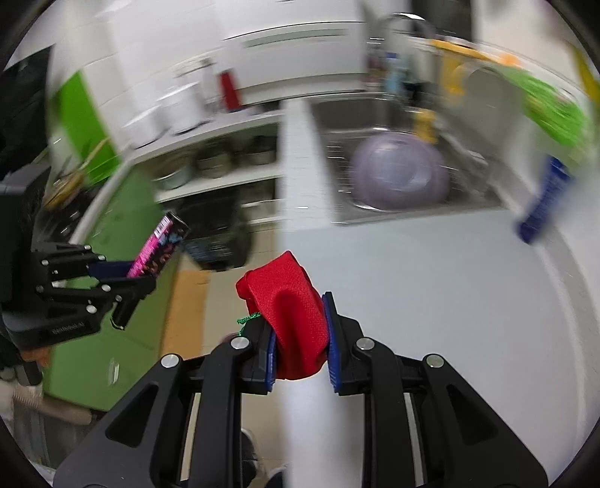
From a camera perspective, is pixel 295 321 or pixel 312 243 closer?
pixel 295 321

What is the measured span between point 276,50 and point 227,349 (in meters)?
0.999

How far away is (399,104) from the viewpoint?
0.735 metres

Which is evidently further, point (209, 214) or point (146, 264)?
point (209, 214)

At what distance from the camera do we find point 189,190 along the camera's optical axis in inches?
50.37

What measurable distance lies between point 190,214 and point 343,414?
127.0 centimetres

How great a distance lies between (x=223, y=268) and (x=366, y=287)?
1.246 metres

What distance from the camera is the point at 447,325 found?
251 mm

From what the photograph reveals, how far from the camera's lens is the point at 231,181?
4.137ft

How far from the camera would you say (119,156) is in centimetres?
95.4

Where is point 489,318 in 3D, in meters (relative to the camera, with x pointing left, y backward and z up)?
(-0.277, -0.238, -0.109)

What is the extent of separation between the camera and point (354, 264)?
0.334 meters

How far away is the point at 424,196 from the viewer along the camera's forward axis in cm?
39.4

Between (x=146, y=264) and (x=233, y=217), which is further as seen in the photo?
(x=233, y=217)

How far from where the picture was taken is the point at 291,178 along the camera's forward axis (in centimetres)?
48.7

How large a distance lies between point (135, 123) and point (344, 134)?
117.8 centimetres

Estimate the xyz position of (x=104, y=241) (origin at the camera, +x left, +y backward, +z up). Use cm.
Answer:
(90.9, -78.8, 0.9)

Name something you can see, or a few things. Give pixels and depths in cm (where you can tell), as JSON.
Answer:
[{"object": "steel sink", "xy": [374, 112], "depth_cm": 86.5}, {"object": "purple bowl", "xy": [401, 172], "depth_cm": 40.5}, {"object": "blue tube", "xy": [543, 198]}, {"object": "red cloth pouch", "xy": [288, 307], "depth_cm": 9.2}, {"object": "white counter", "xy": [431, 280], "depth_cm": 29.6}]
